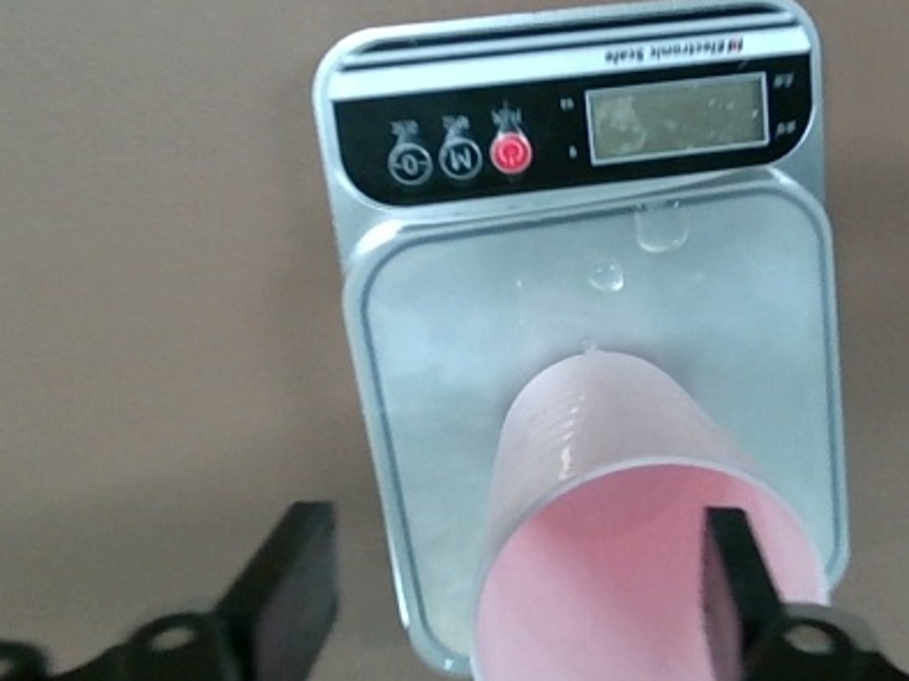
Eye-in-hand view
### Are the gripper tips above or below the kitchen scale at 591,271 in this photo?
below

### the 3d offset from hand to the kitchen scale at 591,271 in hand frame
right: 1.5 centimetres / up: 3.6 centimetres / forward: 9.5 centimetres

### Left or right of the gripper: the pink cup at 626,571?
right

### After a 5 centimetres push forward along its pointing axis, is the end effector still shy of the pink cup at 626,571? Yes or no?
yes

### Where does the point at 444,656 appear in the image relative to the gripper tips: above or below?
below

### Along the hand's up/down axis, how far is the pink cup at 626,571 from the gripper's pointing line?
down: 3.6 centimetres

